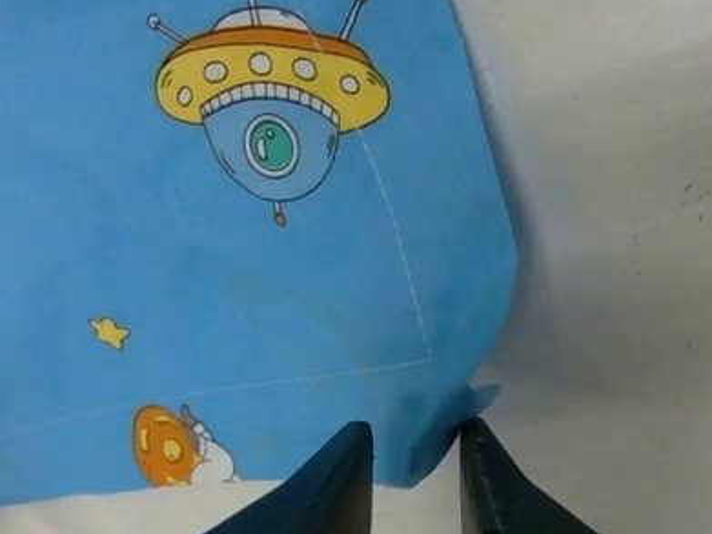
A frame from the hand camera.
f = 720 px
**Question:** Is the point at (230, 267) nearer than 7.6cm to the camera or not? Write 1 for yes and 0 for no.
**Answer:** 0

